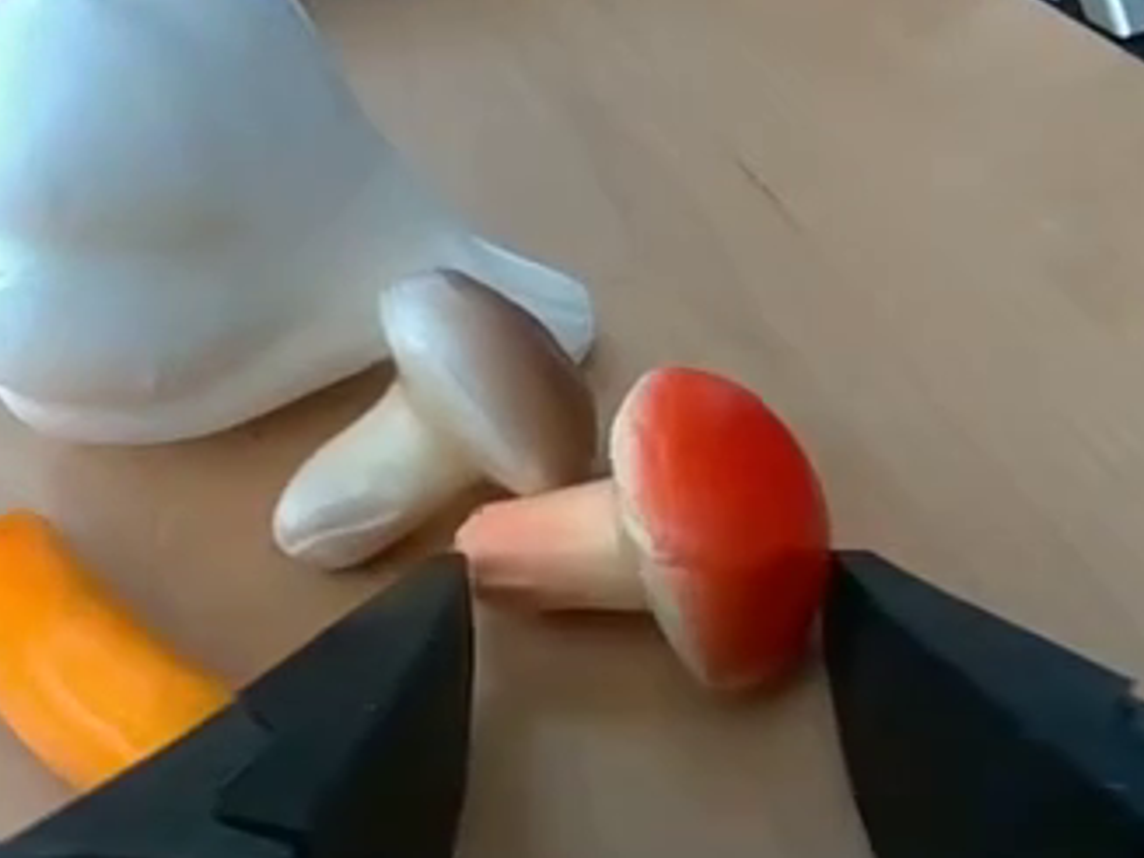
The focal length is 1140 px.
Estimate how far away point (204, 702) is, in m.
0.099
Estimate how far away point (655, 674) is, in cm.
11.0
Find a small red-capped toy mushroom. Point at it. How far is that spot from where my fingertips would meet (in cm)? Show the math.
Where the fingertips would meet: pixel (653, 627), depth ~ 11.0 cm
Small red-capped toy mushroom: pixel (690, 537), depth ~ 9.5 cm
Ahead = object depth - fingertip depth = 9.5 - 11.0 = -1.5 cm
Right of the fingertips ~ 0.2 cm
Down from the fingertips ~ -1.0 cm
Total distance = sqrt(ahead**2 + right**2 + down**2) = sqrt((-1.5)**2 + 0.2**2 + (-1.0)**2) = 1.8 cm
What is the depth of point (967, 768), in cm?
7.9
